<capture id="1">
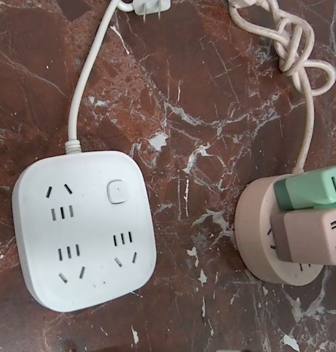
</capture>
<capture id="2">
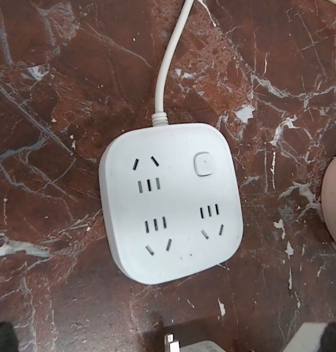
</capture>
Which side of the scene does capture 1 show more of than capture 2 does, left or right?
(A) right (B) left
A
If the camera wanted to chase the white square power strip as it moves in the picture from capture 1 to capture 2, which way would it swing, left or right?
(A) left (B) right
B
